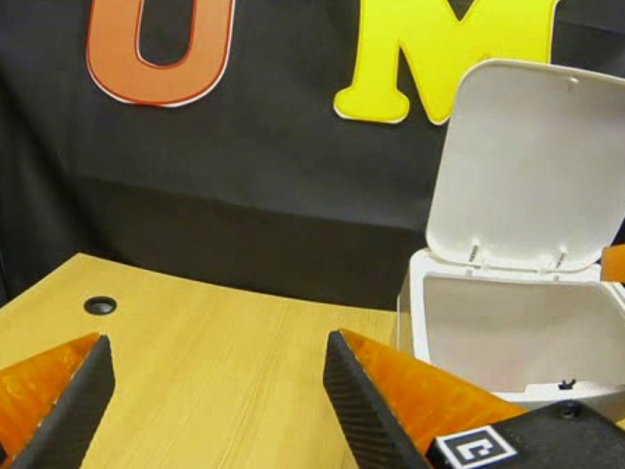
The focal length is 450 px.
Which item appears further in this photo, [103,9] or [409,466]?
[103,9]

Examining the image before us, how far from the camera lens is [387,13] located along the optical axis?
22.54 inches

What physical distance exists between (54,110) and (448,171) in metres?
0.673

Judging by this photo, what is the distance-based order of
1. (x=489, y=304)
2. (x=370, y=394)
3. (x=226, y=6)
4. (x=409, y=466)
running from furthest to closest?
(x=226, y=6) > (x=489, y=304) > (x=370, y=394) > (x=409, y=466)

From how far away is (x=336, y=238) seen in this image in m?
0.712

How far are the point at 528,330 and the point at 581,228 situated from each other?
12.5cm

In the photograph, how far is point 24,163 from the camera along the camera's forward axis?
707 mm

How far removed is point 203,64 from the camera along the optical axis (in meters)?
0.626

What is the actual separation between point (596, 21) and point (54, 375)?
772 mm

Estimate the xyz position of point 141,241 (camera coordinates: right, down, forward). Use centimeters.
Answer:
(-30.6, 2.1, 76.3)

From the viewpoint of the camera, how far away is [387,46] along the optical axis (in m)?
0.593

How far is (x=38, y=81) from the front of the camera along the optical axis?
0.634m

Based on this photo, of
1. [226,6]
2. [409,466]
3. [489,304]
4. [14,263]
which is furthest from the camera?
[14,263]

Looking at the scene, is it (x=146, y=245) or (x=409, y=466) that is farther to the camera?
(x=146, y=245)

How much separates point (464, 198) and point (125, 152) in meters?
0.570

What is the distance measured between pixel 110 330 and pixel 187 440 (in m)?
0.234

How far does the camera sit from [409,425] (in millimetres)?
99

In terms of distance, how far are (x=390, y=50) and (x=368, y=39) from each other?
0.124 ft

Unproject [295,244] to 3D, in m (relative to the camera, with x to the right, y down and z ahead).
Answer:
(-0.026, 0.018, 0.725)

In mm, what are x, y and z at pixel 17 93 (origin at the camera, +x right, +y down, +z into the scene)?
(-526, -271, 632)

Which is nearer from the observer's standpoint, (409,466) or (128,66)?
(409,466)

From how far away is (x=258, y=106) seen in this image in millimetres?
644

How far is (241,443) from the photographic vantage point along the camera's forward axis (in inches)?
17.17
